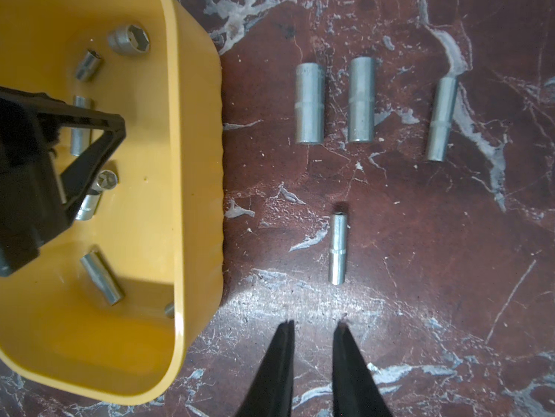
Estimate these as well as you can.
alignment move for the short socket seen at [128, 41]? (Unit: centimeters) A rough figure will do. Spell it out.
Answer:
fourteen centimetres left, then ten centimetres up
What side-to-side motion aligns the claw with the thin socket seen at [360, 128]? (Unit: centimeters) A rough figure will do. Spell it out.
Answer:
three centimetres right
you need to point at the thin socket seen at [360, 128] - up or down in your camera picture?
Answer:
up
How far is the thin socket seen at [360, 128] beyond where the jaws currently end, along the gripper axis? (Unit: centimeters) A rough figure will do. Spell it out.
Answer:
ten centimetres
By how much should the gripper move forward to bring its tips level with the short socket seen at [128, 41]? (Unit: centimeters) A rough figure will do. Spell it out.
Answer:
fifteen centimetres
